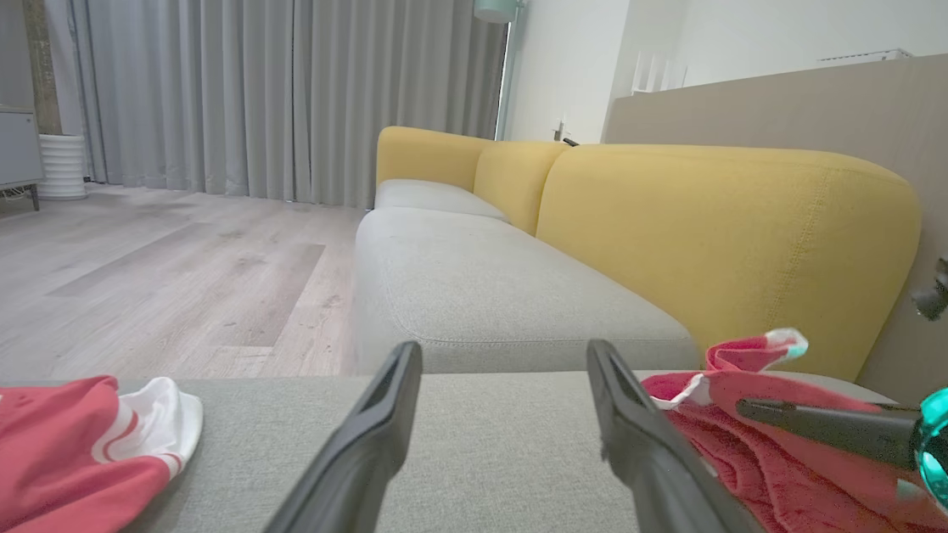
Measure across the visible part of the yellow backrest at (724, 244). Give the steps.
Physical size ≈ 39.6 cm
Edges: (700, 349), (746, 148)
Size in the image = √((746 − 700)² + (349 − 148)²) = 206 px
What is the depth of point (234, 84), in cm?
295.6
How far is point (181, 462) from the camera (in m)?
0.222
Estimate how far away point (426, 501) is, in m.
0.240
